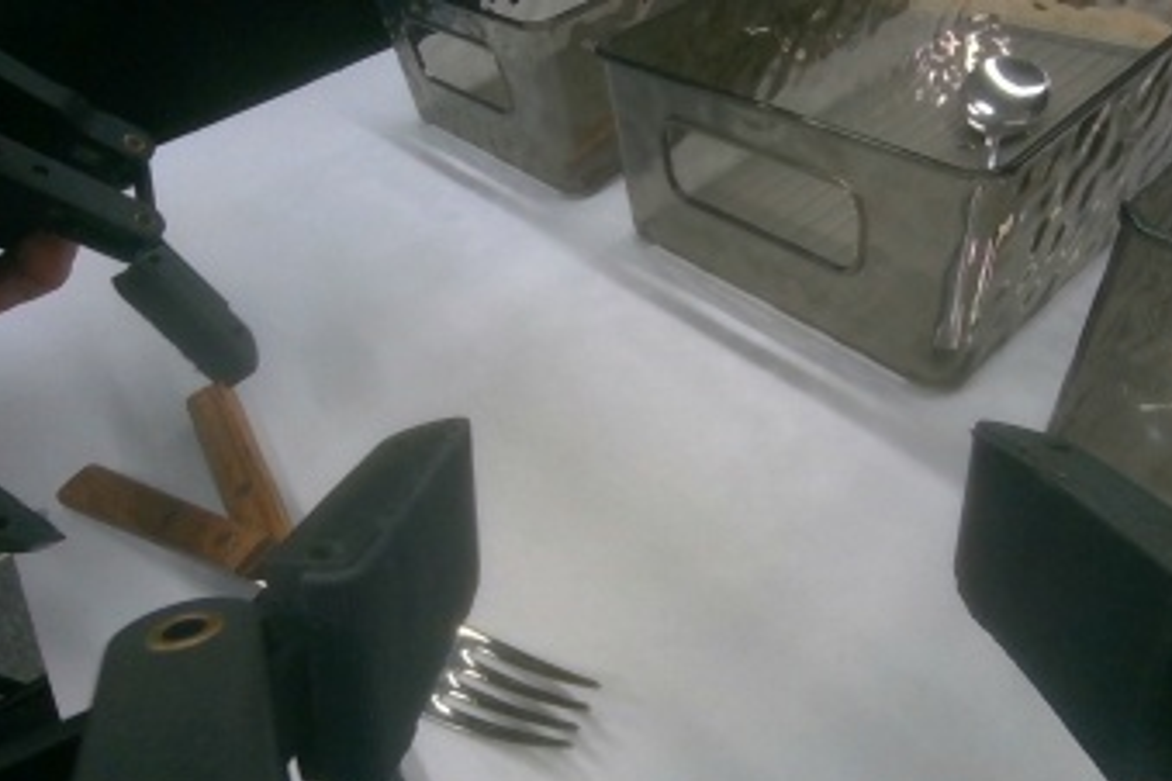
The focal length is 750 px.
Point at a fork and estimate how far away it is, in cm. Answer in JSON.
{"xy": [506, 699], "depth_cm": 18.4}
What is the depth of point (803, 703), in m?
0.175
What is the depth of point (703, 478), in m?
0.223
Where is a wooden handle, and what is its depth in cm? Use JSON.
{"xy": [101, 492], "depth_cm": 23.9}
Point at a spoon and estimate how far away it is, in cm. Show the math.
Location: (1007, 84)
Edge pixels: (969, 76), (1026, 126)
Span in pixels = √((1026 - 969)² + (126 - 76)²) = 76 px
Physical span ≈ 3.3 cm
Distance from the camera = focal length × physical span / span in pixels = 750 × 3.3 / 76 = 32.6 cm
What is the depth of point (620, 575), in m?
0.205
